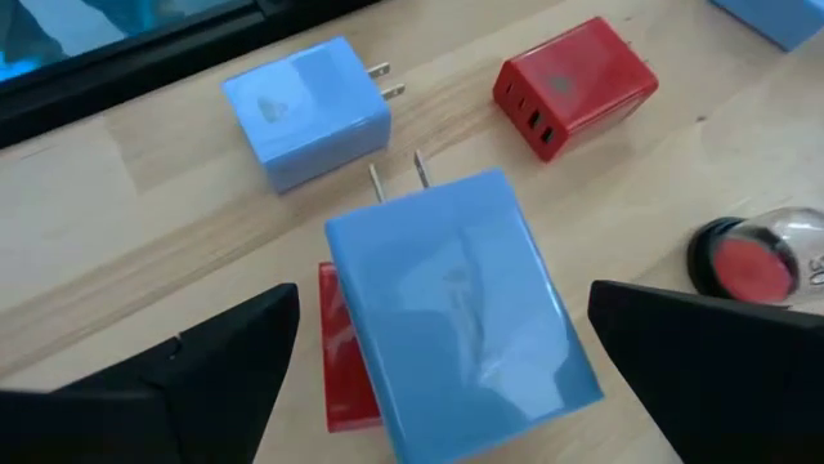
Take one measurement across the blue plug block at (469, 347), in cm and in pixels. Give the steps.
True size ≈ 5.3 cm
Opposite edges: (410, 194), (505, 439)
Size in pixels = sqrt((505 - 410)^2 + (439 - 194)^2) = 263 px
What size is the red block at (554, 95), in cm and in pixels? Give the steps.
True size ≈ 6.1 cm
Opposite edges: (511, 120), (633, 53)
Size in pixels = sqrt((633 - 511)^2 + (120 - 53)^2) = 139 px
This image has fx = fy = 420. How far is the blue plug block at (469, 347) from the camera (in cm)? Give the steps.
Distance from the camera = focal length * true size / size in pixels = 420 * 5.3 / 263 = 8.5 cm
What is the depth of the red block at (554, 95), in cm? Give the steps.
Distance from the camera = focal length * true size / size in pixels = 420 * 6.1 / 139 = 18.4 cm
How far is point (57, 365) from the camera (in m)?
0.151
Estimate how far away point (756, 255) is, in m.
0.177
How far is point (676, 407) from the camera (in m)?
0.079
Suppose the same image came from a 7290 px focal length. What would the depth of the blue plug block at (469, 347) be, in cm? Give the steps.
Distance from the camera = focal length * true size / size in pixels = 7290 * 5.3 / 263 = 146.9 cm
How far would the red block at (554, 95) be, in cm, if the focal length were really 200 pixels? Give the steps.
Distance from the camera = focal length * true size / size in pixels = 200 * 6.1 / 139 = 8.8 cm
